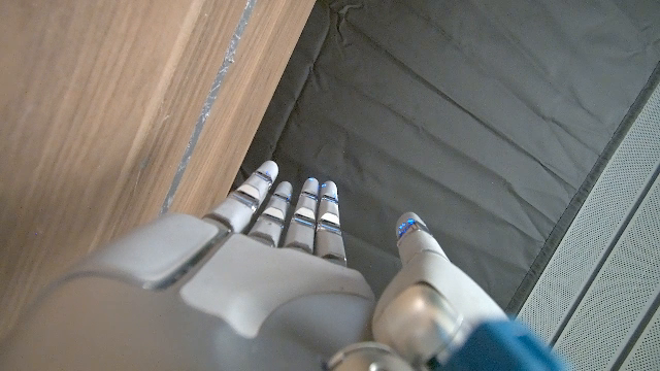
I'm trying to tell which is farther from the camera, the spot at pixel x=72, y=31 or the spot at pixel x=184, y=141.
The spot at pixel x=184, y=141 is the farther one.

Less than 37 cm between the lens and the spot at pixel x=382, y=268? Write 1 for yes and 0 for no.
0

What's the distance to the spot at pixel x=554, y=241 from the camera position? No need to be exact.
63 cm or so.

